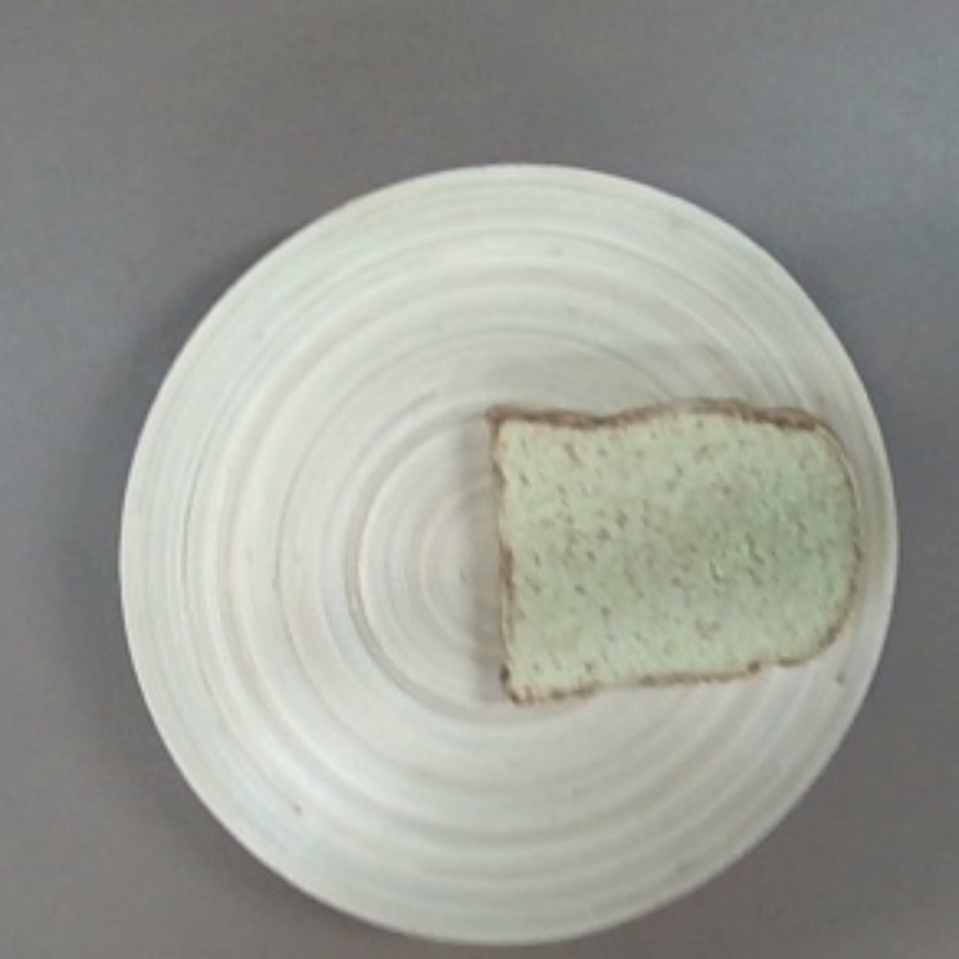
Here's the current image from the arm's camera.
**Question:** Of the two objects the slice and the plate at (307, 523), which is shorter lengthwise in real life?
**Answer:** The slice

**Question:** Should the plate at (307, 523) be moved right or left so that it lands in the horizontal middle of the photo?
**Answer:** Right

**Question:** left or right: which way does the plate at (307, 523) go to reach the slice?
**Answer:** Right

